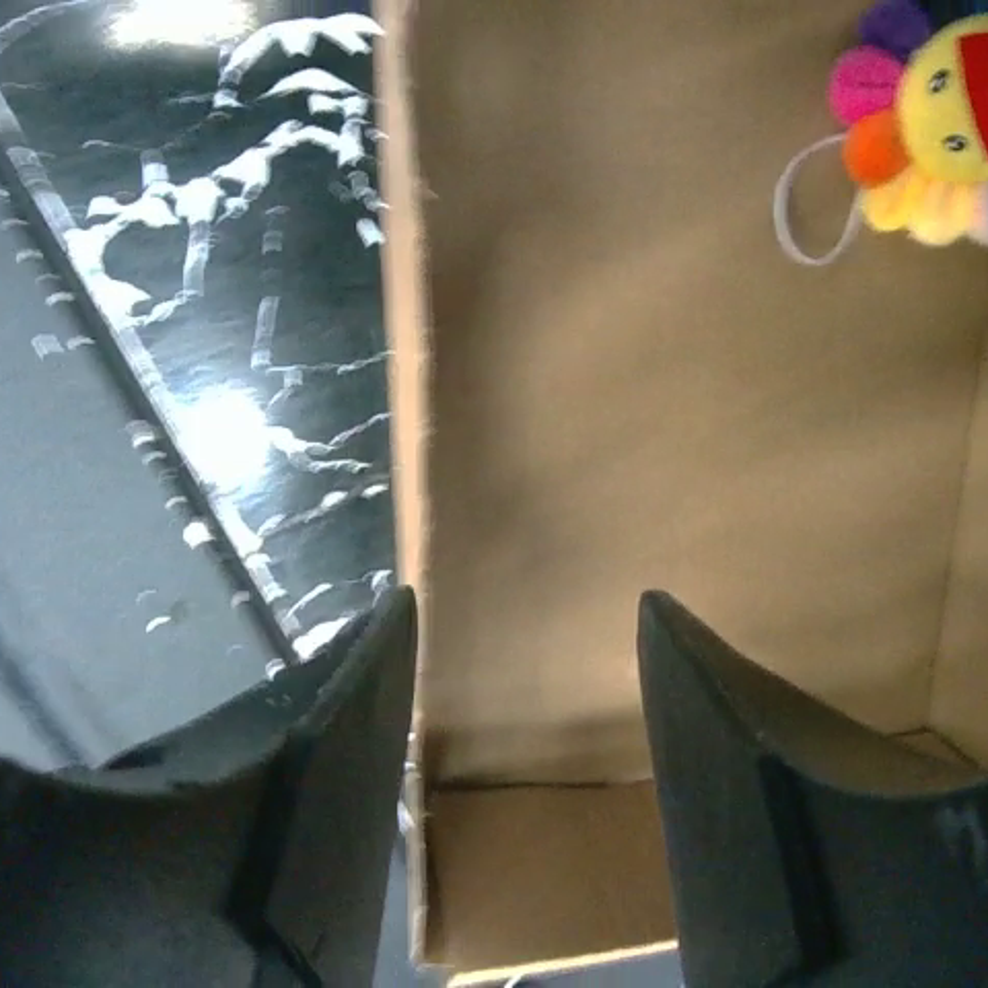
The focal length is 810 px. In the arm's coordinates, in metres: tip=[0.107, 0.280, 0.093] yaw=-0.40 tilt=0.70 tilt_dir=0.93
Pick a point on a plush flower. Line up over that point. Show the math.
Plush flower: at (974, 114)
Going straight down, the gripper lands at: (476, 520)
Offset right in the image ≈ 0.124 m
Offset up in the image ≈ 0.104 m
Image right, in the arm's axes = (cos(yaw), sin(yaw)) = (cos(-0.40), sin(-0.40)) = (0.921, -0.389)
Image up, in the arm's axes = (-sin(yaw), cos(yaw)) = (0.389, 0.921)
Move = offset right * image right + offset up * image up = 0.124 * (0.921, -0.389) + 0.104 * (0.389, 0.921) = (0.155, 0.048) m
Goal = tip + move = (0.107, 0.280) + (0.155, 0.048) = (0.262, 0.328) m
Distance to move = sqrt(0.155^2 + 0.048^2) = 0.162 m
Lined up to begin with (within 0.02 m)? 0.162 >= 0.02, so no
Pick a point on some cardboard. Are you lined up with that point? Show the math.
Cardboard: at (896, 462)
Going straight down, the gripper lands at: (476, 520)
Offset right in the image ≈ 0.133 m
Offset up in the image ≈ 0.011 m
Image right, in the arm's axes = (cos(yaw), sin(yaw)) = (cos(-0.40), sin(-0.40)) = (0.921, -0.389)
Image up, in the arm's axes = (-sin(yaw), cos(yaw)) = (0.389, 0.921)
Move = offset right * image right + offset up * image up = 0.133 * (0.921, -0.389) + 0.011 * (0.389, 0.921) = (0.127, -0.042) m
Goal = tip + move = (0.107, 0.280) + (0.127, -0.042) = (0.234, 0.238) m
Distance to move = sqrt(0.127^2 + (-0.042)^2) = 0.134 m
Lined up (within 0.02 m)? 0.134 >= 0.02, so no
